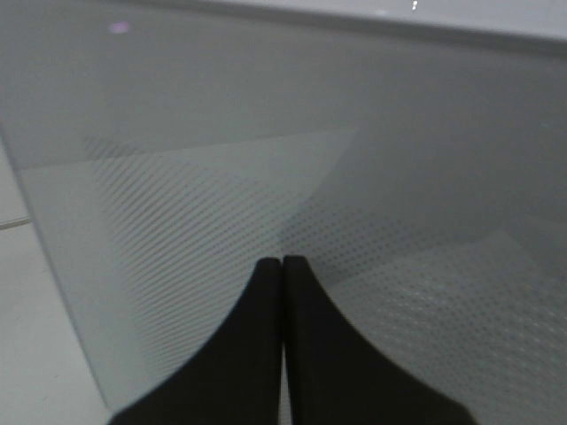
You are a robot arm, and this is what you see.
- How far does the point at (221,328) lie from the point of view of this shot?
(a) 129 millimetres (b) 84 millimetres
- (b) 84 millimetres
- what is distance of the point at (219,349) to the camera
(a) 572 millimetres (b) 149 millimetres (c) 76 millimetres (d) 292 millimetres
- (c) 76 millimetres
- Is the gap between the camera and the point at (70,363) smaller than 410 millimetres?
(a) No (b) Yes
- (b) Yes
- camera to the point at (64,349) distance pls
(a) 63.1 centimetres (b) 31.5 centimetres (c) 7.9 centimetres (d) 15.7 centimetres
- (b) 31.5 centimetres
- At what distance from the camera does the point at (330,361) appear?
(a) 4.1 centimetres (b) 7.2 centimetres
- (b) 7.2 centimetres
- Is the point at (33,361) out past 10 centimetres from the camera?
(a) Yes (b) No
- (a) Yes
